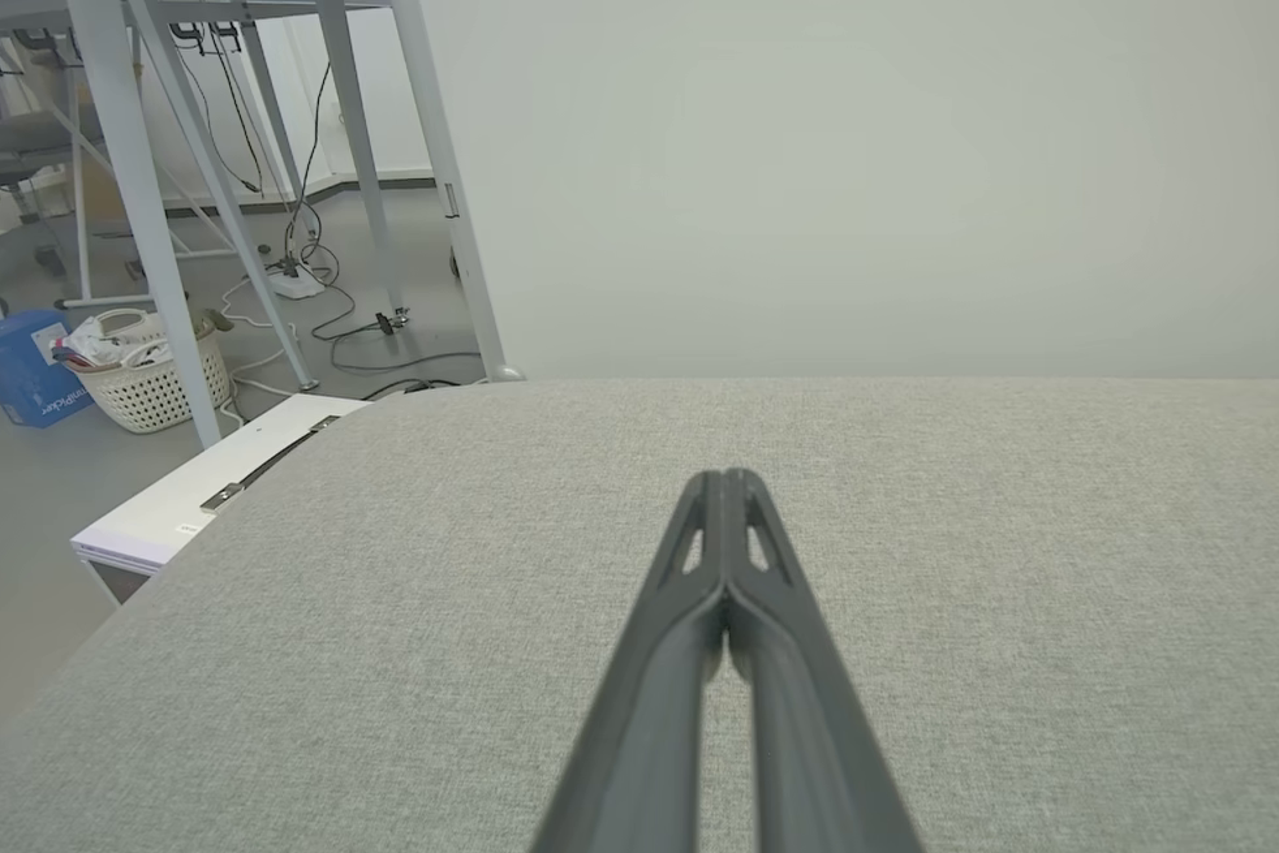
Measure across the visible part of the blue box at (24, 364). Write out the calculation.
Physical span ≈ 22.9 cm
Endpoints: (6, 316), (48, 425)
Span in the image = √((48 - 6)² + (425 - 316)²) = 117 px
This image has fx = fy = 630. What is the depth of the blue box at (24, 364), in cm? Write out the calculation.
Depth = focal length × physical span / span in the image = 630 × 22.9 / 117 = 123.3 cm
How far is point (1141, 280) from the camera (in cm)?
60.3
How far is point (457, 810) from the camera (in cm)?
21.8
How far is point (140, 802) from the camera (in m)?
0.226
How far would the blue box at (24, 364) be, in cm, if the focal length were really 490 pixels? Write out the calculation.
Depth = focal length × physical span / span in the image = 490 × 22.9 / 117 = 95.9 cm
